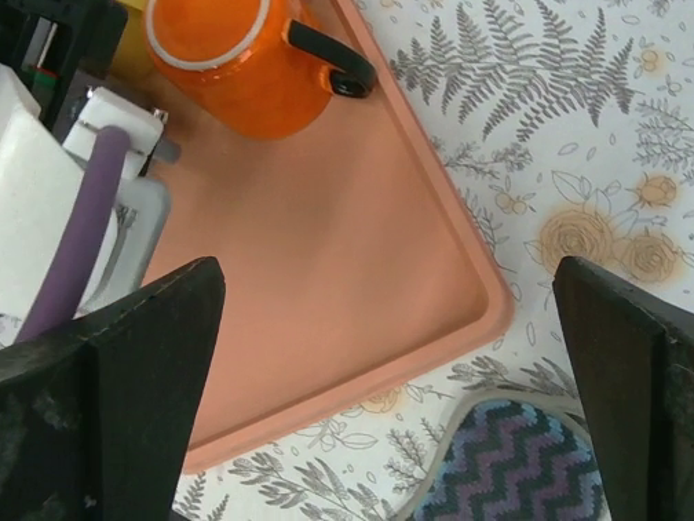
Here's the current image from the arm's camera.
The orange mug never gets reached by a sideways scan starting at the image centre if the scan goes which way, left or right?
right
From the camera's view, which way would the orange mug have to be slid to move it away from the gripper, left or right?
left
